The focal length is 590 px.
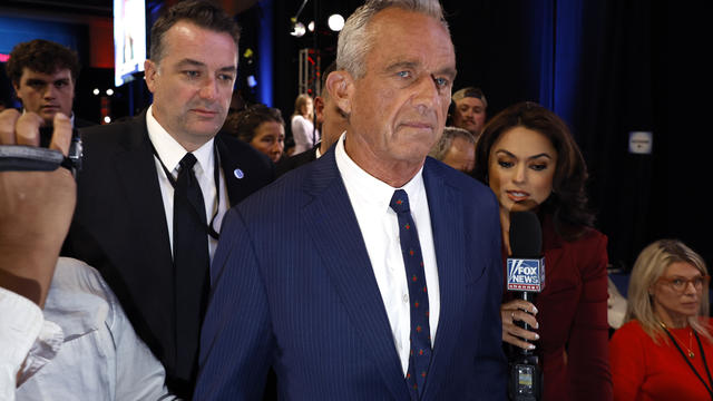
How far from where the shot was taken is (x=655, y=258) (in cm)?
336

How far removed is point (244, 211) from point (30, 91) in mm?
2367

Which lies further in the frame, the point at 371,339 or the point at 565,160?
the point at 565,160

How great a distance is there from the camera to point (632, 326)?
321 cm

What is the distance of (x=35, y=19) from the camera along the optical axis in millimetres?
14141

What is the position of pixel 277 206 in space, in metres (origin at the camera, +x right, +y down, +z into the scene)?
(-0.18, 0.01, 1.38)

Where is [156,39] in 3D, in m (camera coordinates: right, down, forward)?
(-0.67, -0.54, 1.97)

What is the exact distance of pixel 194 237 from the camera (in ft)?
5.55

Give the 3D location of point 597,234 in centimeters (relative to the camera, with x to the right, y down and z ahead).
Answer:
(89, 12, 217)

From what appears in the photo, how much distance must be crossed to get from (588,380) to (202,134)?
59.9 inches

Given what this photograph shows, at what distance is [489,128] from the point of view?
2.30m

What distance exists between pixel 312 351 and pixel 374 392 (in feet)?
0.53

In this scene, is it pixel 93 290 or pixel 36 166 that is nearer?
pixel 36 166

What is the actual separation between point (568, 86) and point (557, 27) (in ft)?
2.15

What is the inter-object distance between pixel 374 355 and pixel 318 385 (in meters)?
0.14

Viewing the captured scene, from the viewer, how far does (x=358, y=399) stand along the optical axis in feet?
4.18

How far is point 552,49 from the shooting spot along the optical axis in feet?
21.5

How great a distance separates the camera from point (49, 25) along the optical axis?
14336mm

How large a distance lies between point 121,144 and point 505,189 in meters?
1.32

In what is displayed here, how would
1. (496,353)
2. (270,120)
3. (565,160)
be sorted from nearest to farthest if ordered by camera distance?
(496,353), (565,160), (270,120)

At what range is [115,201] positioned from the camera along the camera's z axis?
5.49 feet

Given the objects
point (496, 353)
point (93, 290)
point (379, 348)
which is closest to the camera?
point (93, 290)

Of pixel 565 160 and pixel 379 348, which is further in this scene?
pixel 565 160
